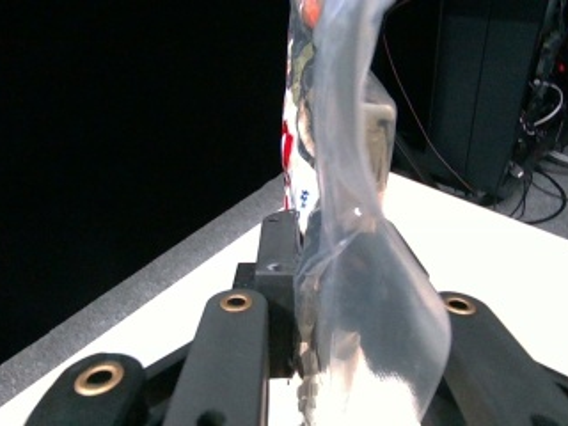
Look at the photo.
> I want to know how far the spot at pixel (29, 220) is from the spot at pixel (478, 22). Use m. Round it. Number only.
1.20
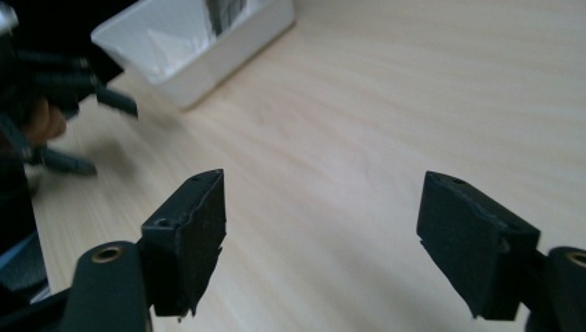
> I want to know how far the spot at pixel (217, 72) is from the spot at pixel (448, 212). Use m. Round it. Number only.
0.33
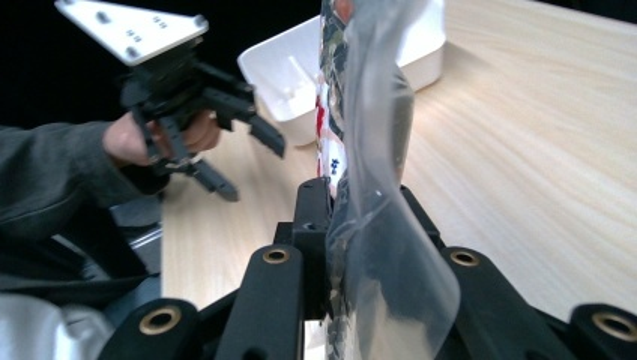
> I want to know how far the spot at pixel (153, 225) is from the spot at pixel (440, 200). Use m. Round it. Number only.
1.59
